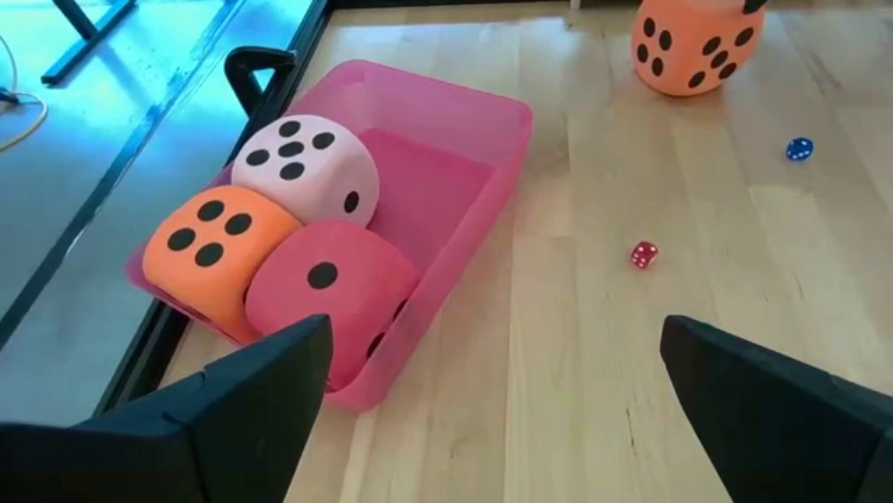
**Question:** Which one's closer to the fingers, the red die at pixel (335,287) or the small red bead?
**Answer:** For the red die at pixel (335,287) versus the small red bead, the item nearer the tool tip is the red die.

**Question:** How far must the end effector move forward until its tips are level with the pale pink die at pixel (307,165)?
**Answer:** The remaining forward travel before the fingers are even with the pale pink die at pixel (307,165) is 7.8 inches.

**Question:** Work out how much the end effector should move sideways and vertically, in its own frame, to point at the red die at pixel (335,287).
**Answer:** To line the gripper up with the red die at pixel (335,287) in its own frame, it should move 2.8 inches left and 1.7 inches down.

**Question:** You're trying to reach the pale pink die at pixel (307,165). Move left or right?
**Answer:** Relative to the gripper, the pale pink die at pixel (307,165) is on the left.

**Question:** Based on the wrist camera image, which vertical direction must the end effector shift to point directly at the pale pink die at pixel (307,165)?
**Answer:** In my own camera frame, to point at the pale pink die at pixel (307,165) I have to go up.

